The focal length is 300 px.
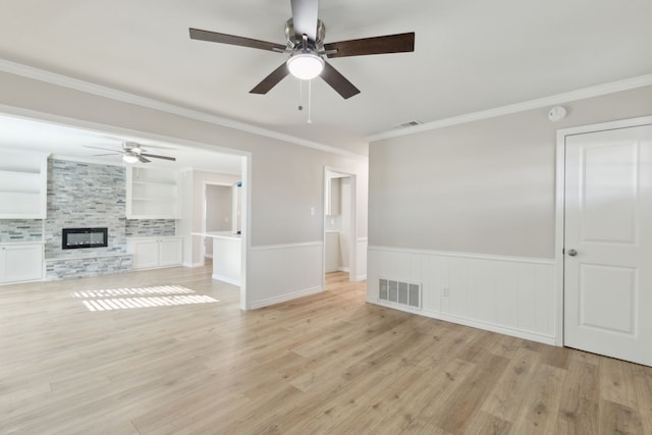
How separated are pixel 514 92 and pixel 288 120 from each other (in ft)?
8.48

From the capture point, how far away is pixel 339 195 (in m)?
7.31

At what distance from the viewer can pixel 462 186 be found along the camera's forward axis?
12.5 feet

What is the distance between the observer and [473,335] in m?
3.39

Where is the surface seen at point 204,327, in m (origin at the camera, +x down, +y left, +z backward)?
(1.31, 1.45, -3.56)

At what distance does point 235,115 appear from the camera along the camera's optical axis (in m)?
3.77

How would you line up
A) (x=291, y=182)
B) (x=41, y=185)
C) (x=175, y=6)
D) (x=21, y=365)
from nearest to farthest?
(x=175, y=6), (x=21, y=365), (x=291, y=182), (x=41, y=185)

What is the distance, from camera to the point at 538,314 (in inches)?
127

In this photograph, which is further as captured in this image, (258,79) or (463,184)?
(463,184)

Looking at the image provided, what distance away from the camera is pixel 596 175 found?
2.92 metres

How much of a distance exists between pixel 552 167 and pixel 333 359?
2999 mm

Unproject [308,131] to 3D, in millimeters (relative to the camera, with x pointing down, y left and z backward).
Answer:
(-1276, 266, -4449)

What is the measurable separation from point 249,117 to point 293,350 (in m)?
2.84

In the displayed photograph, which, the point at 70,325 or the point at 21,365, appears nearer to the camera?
the point at 21,365

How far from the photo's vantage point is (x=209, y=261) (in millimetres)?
8672

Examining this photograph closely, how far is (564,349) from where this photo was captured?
3023 millimetres

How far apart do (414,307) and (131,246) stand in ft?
21.6

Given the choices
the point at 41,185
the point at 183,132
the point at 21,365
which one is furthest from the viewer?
the point at 41,185

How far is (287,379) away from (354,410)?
63 centimetres

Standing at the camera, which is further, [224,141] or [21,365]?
[224,141]

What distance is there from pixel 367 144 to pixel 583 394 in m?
4.04

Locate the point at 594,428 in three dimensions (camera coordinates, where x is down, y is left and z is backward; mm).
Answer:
(1346, -1714, -1905)

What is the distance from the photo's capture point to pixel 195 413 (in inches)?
79.7
